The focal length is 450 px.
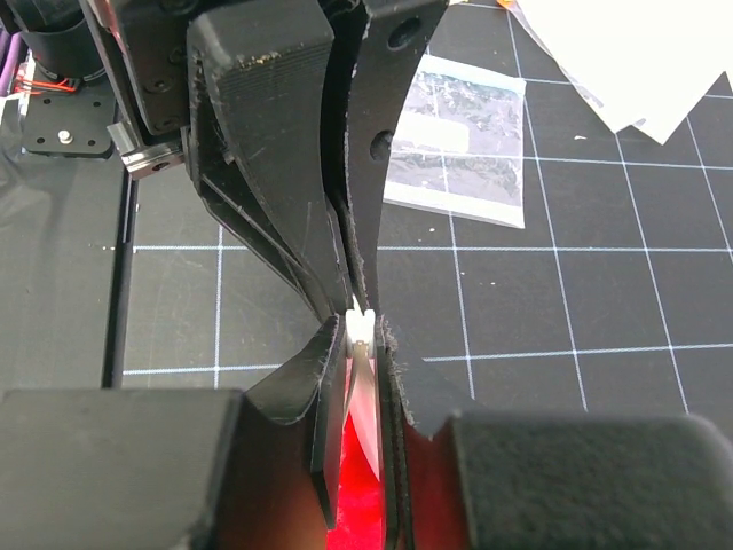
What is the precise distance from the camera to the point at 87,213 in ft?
1.23

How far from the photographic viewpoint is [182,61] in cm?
8.7

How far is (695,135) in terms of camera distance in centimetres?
53.3

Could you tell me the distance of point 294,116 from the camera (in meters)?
0.09

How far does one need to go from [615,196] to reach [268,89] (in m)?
0.50

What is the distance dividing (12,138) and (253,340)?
0.897 feet

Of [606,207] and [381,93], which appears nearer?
[381,93]

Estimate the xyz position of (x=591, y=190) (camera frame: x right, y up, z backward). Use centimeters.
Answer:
(24.1, 9.0, -48.1)

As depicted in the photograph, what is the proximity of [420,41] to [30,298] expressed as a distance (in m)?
0.38

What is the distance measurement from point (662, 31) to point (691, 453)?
718 mm

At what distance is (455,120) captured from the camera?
0.47 metres

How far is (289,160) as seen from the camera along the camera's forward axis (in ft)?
0.34

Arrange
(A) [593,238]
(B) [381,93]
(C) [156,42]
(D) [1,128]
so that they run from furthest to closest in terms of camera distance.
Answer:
(A) [593,238], (D) [1,128], (B) [381,93], (C) [156,42]

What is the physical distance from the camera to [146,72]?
0.09 metres

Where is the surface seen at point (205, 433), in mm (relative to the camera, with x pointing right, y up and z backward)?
(-13, -12, -35)

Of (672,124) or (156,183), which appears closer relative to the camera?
(156,183)

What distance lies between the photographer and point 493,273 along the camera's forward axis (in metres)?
0.43

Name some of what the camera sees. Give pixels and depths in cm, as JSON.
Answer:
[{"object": "white zipper", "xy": [362, 327], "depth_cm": 14.1}]
